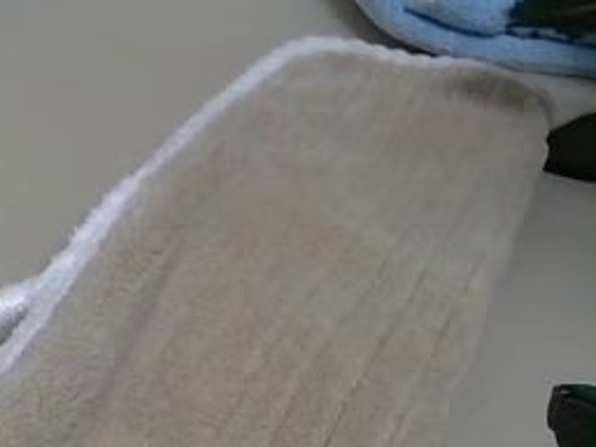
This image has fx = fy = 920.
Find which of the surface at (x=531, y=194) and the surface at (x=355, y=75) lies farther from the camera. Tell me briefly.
Farther: the surface at (x=355, y=75)
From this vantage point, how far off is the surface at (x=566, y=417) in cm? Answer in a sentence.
The surface at (x=566, y=417) sits about 10.4cm away.
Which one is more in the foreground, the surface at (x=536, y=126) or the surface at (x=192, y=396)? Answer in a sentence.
The surface at (x=192, y=396) is in front.
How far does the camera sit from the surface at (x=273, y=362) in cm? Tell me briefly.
Roughly 23.4cm from the viewpoint.
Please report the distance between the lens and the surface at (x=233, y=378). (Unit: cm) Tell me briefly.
22.7cm, roughly.
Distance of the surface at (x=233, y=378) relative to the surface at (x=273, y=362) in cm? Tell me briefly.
1.2cm or so.
